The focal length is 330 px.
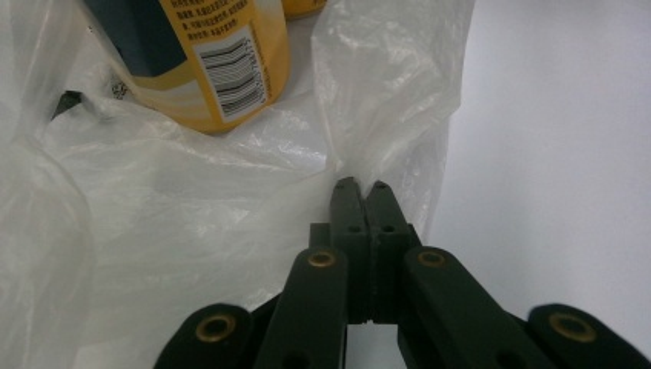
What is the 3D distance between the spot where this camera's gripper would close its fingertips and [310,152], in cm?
6.2

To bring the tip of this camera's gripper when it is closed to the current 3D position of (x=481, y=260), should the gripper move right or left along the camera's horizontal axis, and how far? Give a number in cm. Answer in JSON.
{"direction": "right", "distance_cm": 6.0}

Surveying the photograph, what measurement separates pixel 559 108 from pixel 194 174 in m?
0.188

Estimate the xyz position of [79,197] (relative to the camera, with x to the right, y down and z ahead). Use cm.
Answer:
(-12.4, 0.7, 16.7)

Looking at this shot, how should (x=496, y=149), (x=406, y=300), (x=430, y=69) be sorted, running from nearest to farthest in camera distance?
(x=406, y=300) < (x=430, y=69) < (x=496, y=149)

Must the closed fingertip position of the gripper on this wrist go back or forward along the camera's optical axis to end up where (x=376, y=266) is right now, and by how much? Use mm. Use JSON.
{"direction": "back", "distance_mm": 33}

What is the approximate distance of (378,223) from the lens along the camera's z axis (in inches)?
3.35

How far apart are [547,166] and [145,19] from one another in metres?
0.183

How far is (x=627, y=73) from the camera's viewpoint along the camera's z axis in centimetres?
17.1

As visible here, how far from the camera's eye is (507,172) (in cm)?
15.8

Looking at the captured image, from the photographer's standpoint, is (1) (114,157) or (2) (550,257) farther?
(1) (114,157)

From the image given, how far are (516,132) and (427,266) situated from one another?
0.129 meters

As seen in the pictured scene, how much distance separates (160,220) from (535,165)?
18.4 centimetres

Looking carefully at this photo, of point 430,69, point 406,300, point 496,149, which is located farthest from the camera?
point 496,149

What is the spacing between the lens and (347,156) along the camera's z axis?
0.126 m

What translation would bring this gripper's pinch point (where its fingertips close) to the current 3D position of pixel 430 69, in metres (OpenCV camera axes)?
(0.034, -0.054, 0.025)

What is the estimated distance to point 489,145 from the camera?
0.535 ft

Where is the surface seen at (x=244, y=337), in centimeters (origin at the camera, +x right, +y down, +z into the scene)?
(-1.3, 2.5, 5.5)

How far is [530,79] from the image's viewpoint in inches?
6.80

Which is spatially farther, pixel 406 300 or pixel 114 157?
pixel 114 157

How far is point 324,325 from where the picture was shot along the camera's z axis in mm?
55

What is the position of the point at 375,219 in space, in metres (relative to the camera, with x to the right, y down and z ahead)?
(0.014, 0.009, 0.088)

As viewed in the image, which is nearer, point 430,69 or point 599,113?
point 430,69

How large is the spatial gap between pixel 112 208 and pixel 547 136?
0.719ft

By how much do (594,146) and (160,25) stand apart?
0.199 metres

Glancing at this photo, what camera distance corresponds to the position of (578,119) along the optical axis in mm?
165

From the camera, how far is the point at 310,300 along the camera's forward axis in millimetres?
60
